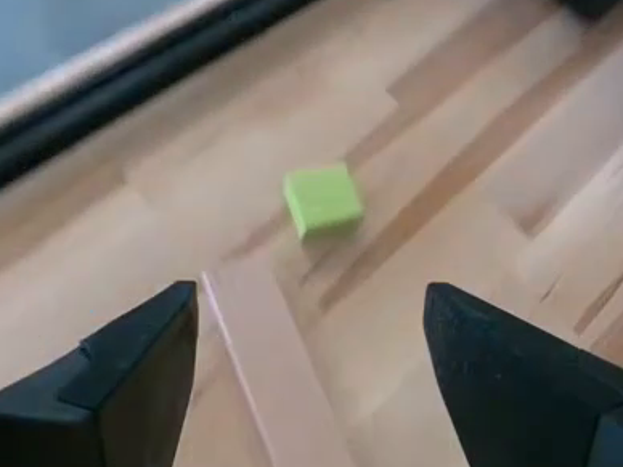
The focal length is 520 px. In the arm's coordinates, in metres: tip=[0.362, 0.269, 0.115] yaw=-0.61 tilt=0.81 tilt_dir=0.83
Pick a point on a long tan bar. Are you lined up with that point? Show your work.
Long tan bar: at (278, 382)
Spot straight below the gripper: (261, 390)
Gap right in the image: about 0.008 m
Gap up in the image: about 0.003 m
Image right, in the arm's axes = (cos(yaw), sin(yaw)) = (cos(-0.61), sin(-0.61)) = (0.820, -0.573)
Image up, in the arm's axes = (-sin(yaw), cos(yaw)) = (0.573, 0.820)
Move = gap right * image right + gap up * image up = 0.008 * (0.820, -0.573) + 0.003 * (0.573, 0.820) = (0.008, -0.002) m
Goal = tip + move = (0.362, 0.269) + (0.008, -0.002) = (0.370, 0.267) m
Length of the move = sqrt(0.008^2 + (-0.002)^2) = 0.008 m
Lined up (within 0.02 m)? 0.008 < 0.02, so yes
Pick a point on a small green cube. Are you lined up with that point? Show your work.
Small green cube: at (321, 199)
Spot straight below the gripper: (261, 390)
Gap right in the image: about 0.028 m
Gap up in the image: about 0.086 m
Image right, in the arm's axes = (cos(yaw), sin(yaw)) = (cos(-0.61), sin(-0.61)) = (0.820, -0.573)
Image up, in the arm's axes = (-sin(yaw), cos(yaw)) = (0.573, 0.820)
Move = gap right * image right + gap up * image up = 0.028 * (0.820, -0.573) + 0.086 * (0.573, 0.820) = (0.072, 0.054) m
Goal = tip + move = (0.362, 0.269) + (0.072, 0.054) = (0.434, 0.323) m
Length of the move = sqrt(0.072^2 + 0.054^2) = 0.090 m
Lined up (within 0.02 m)? 0.090 >= 0.02, so no
